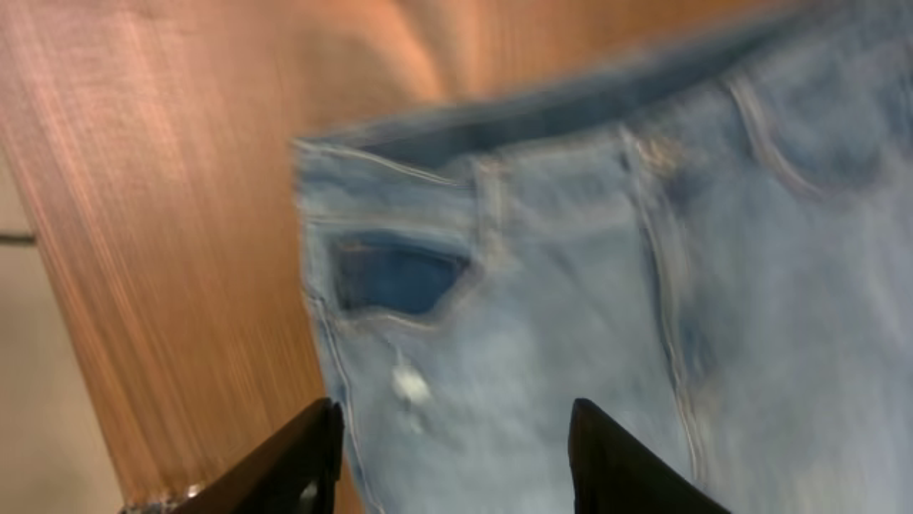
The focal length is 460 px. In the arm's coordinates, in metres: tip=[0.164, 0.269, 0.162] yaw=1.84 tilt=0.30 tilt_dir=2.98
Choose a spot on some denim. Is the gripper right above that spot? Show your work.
Denim: pixel (619, 237)
Going straight down, the gripper lands at: (416, 260)
Error right in the picture: about 0.125 m
Error up in the picture: about 0.012 m
Picture right, in the arm's axes = (cos(yaw), sin(yaw)) = (cos(1.84), sin(1.84)) = (-0.266, 0.964)
Picture up, in the arm's axes = (-sin(yaw), cos(yaw)) = (-0.964, -0.266)
Move = error right * picture right + error up * picture up = 0.125 * (-0.266, 0.964) + 0.012 * (-0.964, -0.266) = (-0.045, 0.117) m
Target = tip + move = (0.164, 0.269) + (-0.045, 0.117) = (0.119, 0.386) m
Length of the move = sqrt((-0.045)^2 + 0.117^2) = 0.125 m
Lined up (within 0.02 m)? 0.125 >= 0.02, so no
